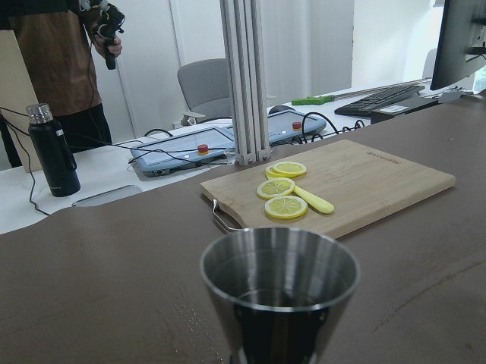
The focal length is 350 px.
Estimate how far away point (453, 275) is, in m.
0.37
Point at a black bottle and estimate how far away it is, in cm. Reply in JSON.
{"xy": [52, 151], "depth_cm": 84.6}
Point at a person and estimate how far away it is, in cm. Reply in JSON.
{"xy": [60, 68], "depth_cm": 133.6}
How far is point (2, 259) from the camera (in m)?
0.48
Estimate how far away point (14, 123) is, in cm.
100.8
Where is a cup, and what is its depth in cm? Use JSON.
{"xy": [279, 292], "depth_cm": 19.0}
